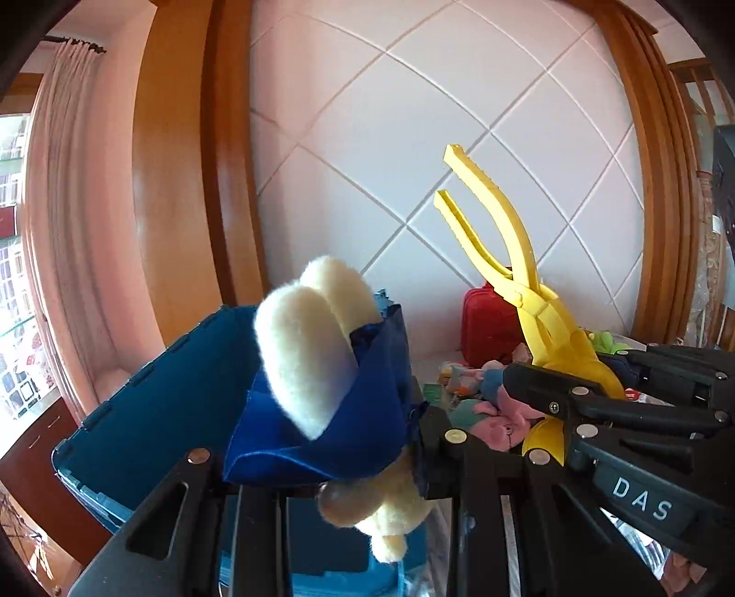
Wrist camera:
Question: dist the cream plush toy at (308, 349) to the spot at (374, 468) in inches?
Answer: ~1.4 inches

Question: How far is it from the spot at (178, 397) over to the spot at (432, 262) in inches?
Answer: approx 29.6 inches

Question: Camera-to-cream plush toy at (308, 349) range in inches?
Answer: I'd estimate 2.8 inches.

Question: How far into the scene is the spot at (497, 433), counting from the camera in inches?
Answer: Somewhere near 18.3 inches.

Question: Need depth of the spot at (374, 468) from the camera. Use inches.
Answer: 2.7 inches from the camera.

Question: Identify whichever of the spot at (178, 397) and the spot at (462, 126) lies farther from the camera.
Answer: The spot at (462, 126), it's more distant.

